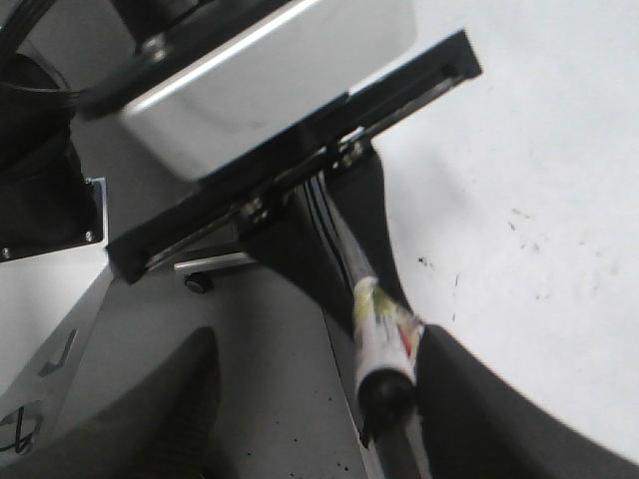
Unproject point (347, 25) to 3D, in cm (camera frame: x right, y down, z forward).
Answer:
(0.5, -4.3, 10.4)

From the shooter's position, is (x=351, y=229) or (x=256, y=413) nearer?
(x=351, y=229)

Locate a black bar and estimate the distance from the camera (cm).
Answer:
[385, 395], 12.0 cm

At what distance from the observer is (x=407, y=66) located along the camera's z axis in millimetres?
181

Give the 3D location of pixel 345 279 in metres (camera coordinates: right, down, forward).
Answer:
(0.009, 0.020, 0.190)

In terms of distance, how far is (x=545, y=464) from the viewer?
0.06 meters

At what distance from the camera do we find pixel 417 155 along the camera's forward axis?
1.084ft

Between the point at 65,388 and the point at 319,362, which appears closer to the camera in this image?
the point at 65,388

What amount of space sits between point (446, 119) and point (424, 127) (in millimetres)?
17

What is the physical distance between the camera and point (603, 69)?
0.848 ft

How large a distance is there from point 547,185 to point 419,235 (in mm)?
79

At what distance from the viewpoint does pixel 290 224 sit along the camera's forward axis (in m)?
0.18

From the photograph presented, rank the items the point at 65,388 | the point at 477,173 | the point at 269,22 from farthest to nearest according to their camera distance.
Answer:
the point at 65,388, the point at 477,173, the point at 269,22

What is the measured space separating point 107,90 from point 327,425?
3.621ft

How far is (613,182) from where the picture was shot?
23.6 centimetres

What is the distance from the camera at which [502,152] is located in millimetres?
285

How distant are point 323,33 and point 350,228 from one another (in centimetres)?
9.4

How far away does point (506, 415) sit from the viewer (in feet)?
0.25
